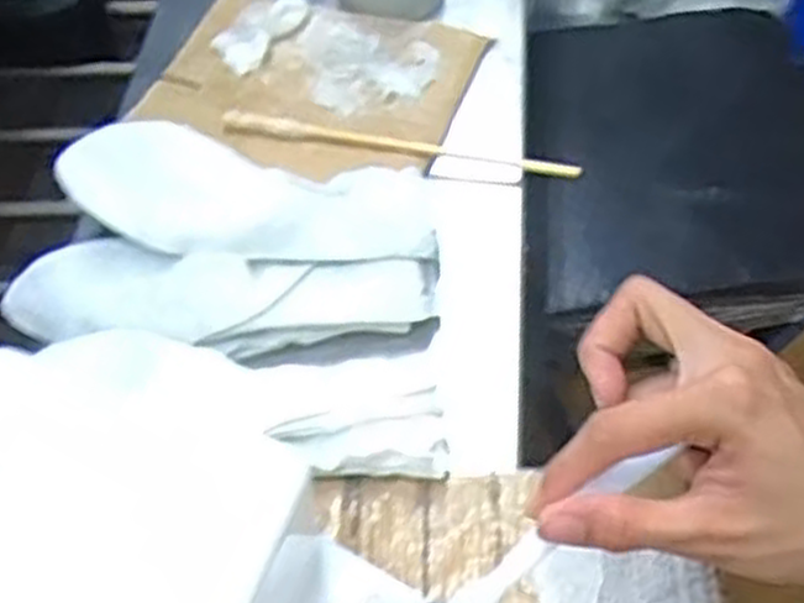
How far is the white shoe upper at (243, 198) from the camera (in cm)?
46.4
